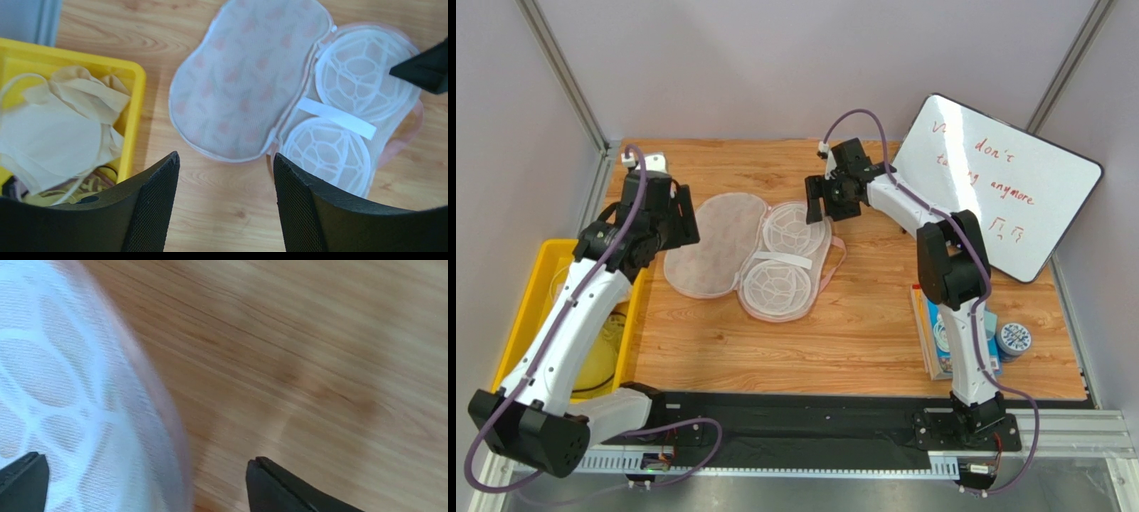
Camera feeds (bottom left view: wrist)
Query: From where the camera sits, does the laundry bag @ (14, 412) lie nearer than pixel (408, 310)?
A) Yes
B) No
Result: B
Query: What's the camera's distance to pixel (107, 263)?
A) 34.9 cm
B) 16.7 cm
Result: B
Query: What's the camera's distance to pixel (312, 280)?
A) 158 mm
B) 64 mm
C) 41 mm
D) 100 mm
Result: A
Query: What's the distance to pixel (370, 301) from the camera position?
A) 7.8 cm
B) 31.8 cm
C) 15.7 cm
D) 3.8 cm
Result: C
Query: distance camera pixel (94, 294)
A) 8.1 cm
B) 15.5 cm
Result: B
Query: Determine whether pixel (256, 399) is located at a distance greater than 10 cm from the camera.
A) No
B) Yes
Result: B
